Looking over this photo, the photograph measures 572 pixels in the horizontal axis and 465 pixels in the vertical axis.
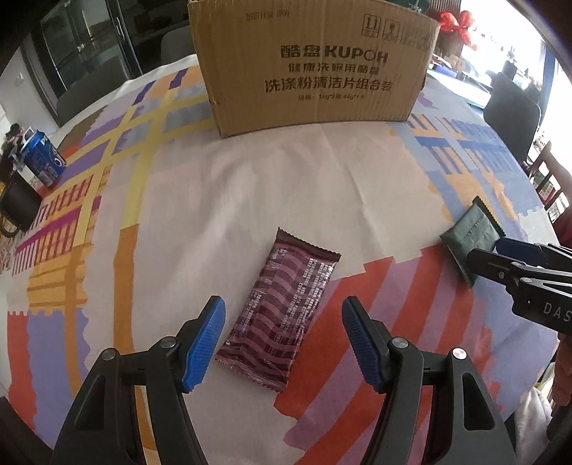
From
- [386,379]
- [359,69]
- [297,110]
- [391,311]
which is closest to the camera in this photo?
[386,379]

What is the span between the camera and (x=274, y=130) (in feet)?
0.68

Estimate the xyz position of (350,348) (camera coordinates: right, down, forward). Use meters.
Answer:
(0.041, 0.065, 0.120)

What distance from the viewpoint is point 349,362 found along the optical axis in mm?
116

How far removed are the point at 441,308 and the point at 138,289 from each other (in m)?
0.23

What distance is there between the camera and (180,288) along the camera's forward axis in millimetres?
139

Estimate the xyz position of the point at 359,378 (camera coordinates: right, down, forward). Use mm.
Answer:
(47, 83, 111)

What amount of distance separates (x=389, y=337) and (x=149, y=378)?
0.09 metres

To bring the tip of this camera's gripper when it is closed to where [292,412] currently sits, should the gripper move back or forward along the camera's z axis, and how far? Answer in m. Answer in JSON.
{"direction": "back", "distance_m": 0.027}

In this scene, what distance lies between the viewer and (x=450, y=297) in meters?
0.13

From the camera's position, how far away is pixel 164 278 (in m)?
0.14

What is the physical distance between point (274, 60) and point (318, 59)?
38mm

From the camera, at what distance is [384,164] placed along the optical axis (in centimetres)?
18.3

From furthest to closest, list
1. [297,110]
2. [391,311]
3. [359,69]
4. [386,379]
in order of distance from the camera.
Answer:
[297,110] > [359,69] > [391,311] > [386,379]

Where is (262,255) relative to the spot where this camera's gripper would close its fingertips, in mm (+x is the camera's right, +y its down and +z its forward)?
(-14, -26, 17)

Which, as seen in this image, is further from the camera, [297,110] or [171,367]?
[297,110]

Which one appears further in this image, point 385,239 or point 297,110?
point 297,110

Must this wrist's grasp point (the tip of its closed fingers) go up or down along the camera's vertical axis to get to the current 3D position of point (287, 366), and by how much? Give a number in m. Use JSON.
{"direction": "down", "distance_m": 0.036}

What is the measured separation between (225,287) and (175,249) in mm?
52

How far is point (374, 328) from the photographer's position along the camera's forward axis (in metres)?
0.08

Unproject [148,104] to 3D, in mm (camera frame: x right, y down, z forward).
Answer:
(-240, -248, 279)

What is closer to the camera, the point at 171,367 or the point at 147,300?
the point at 171,367

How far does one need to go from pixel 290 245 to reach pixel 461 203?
178 millimetres

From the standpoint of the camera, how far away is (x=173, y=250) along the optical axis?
0.15 m

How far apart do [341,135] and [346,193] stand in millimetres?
79

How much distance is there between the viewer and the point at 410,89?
0.548 feet

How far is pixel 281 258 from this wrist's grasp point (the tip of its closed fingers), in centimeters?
2.6
